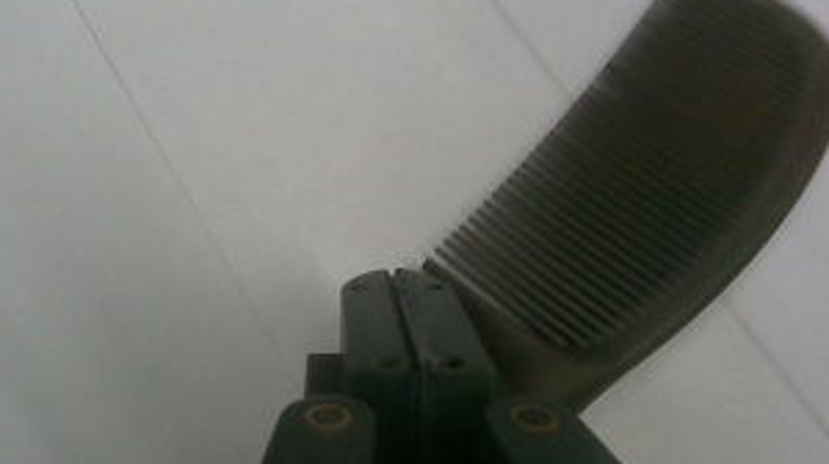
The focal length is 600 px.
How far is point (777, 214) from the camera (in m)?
0.133
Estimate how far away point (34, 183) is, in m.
0.154
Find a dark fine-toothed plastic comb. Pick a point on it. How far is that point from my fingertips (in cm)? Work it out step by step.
Where the fingertips would meet: at (383, 327), depth ≈ 11.2 cm
Dark fine-toothed plastic comb: at (636, 211), depth ≈ 13.4 cm
Ahead = object depth − fingertip depth = 13.4 − 11.2 = 2.2 cm
Right of the fingertips ≈ 5.8 cm
Down from the fingertips ≈ -2.5 cm
Distance = √(ahead² + right² + down²) = √(2.2² + 5.8² + (-2.5)²) = 6.7 cm
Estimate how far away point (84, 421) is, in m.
0.142
